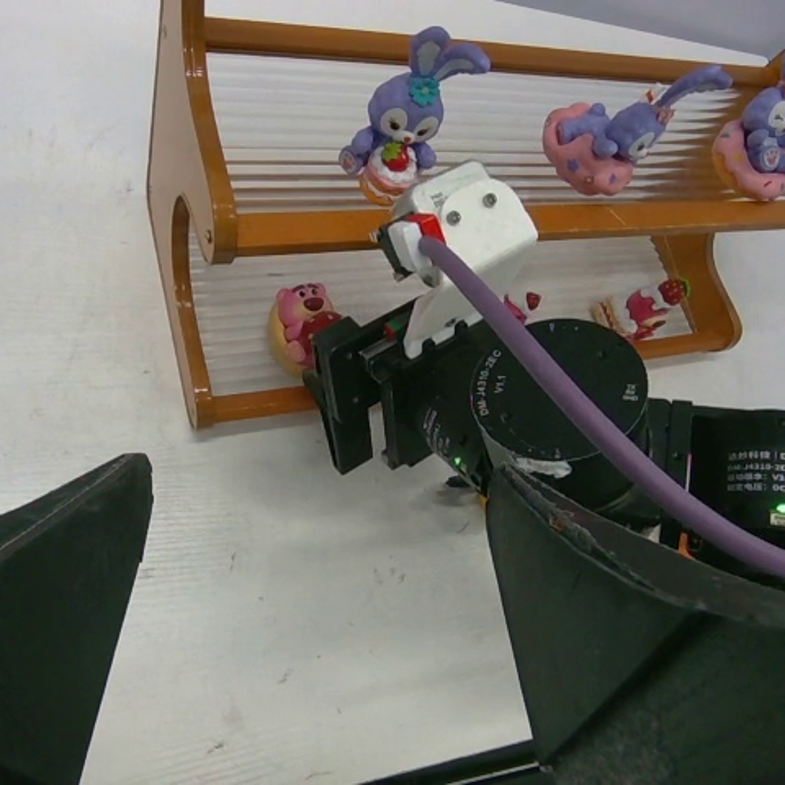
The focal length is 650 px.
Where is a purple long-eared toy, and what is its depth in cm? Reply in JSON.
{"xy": [404, 107], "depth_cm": 29.5}
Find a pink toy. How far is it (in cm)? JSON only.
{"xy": [638, 318], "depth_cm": 53.2}
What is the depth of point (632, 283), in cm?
59.9
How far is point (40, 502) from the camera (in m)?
0.11
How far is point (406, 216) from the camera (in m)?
0.26
